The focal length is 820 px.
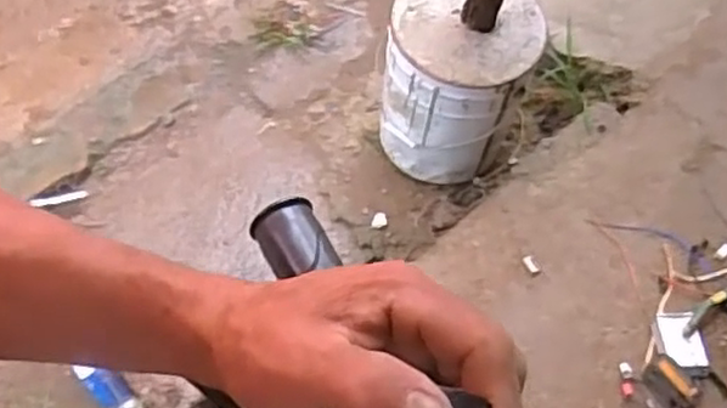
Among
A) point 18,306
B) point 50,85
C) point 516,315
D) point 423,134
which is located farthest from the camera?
point 50,85

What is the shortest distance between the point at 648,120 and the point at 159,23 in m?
1.224

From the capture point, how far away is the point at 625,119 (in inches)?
67.60

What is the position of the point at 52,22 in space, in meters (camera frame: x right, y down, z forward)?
(-0.784, -0.458, 2.095)

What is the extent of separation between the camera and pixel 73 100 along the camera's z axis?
1.971 metres

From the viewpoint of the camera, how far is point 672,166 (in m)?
1.624

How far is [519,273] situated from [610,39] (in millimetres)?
634

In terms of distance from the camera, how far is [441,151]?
169.9 centimetres

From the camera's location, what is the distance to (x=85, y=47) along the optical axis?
2065 mm

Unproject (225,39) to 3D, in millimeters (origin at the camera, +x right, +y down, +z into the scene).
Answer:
(-343, -410, 2060)

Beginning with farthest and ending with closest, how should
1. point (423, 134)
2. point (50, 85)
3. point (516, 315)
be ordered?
point (50, 85)
point (423, 134)
point (516, 315)

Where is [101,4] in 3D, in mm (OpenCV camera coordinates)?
(-680, -518, 2153)

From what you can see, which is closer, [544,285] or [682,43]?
[544,285]

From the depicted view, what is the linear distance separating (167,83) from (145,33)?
0.597 ft

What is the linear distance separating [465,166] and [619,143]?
1.046 feet

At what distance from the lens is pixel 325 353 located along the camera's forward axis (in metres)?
0.277

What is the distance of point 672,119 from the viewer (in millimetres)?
1687

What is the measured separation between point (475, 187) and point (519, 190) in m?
0.222

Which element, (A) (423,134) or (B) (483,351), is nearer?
(B) (483,351)

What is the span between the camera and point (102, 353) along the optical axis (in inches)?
14.20

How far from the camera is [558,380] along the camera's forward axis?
1.419 metres

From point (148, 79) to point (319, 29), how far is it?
43.5 cm
